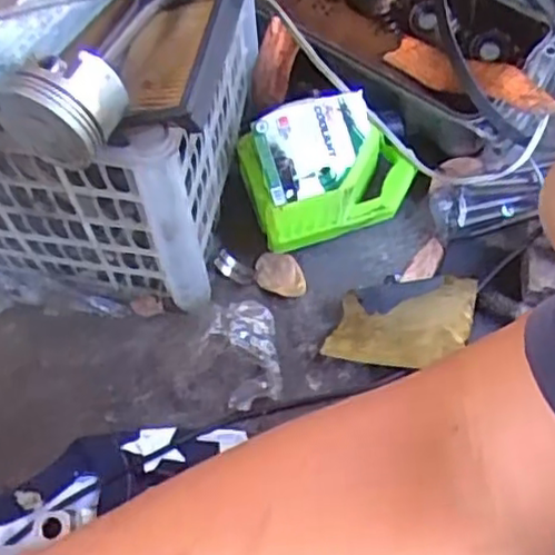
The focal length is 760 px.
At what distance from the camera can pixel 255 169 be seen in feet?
2.50

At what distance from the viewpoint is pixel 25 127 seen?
0.52 m

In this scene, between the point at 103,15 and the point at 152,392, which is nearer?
the point at 103,15

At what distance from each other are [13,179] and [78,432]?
0.25 meters

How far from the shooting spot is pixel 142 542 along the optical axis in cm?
27.7

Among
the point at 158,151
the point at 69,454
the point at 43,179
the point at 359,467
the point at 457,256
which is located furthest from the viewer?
the point at 457,256

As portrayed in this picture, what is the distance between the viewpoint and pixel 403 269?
0.80m

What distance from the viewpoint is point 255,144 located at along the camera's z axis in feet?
2.50

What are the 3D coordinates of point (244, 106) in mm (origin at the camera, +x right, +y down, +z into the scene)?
(-36, -189, 839)

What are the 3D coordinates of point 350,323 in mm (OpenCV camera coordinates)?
(75, 46, 763)

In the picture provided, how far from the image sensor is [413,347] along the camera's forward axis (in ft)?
2.41

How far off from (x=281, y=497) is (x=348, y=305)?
508 mm

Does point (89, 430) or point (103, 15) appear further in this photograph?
point (89, 430)

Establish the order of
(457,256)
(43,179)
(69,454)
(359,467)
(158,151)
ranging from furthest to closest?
(457,256)
(69,454)
(43,179)
(158,151)
(359,467)

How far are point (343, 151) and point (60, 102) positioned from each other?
337 millimetres

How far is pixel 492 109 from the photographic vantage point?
75.2cm

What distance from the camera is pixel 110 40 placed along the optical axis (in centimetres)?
58.0

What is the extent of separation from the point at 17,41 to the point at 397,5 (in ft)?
1.66

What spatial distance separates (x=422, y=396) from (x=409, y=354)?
448 millimetres

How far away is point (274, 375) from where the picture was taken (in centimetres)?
72.6

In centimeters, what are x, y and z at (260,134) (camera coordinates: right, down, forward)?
(-1.6, -14.2, 74.7)

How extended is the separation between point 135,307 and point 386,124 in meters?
0.33
